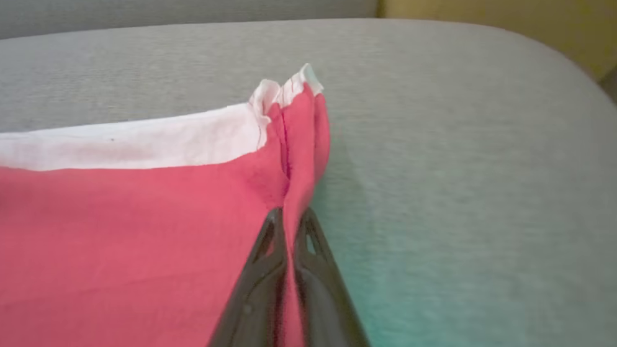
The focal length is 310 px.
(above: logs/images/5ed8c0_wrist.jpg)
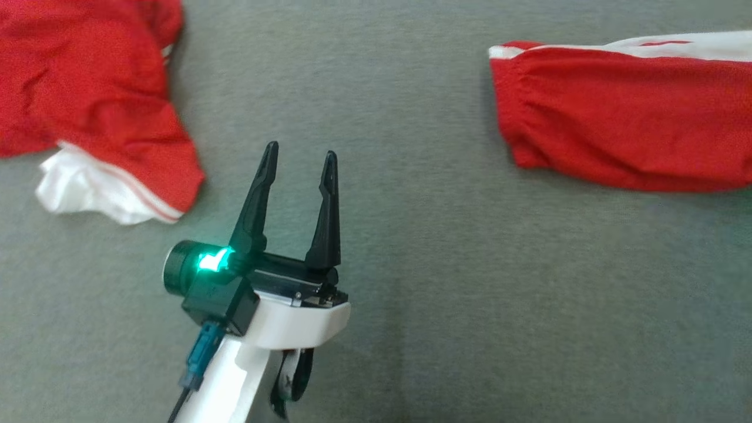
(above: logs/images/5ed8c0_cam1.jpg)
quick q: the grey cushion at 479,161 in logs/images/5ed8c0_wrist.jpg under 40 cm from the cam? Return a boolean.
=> True
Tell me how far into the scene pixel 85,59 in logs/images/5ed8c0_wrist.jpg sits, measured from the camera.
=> The depth is 20.1 cm.
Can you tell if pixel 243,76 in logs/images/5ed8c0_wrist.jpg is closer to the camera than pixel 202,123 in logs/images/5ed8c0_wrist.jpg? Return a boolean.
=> False
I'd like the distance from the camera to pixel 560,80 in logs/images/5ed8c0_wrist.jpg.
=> Roughly 22.9 cm.
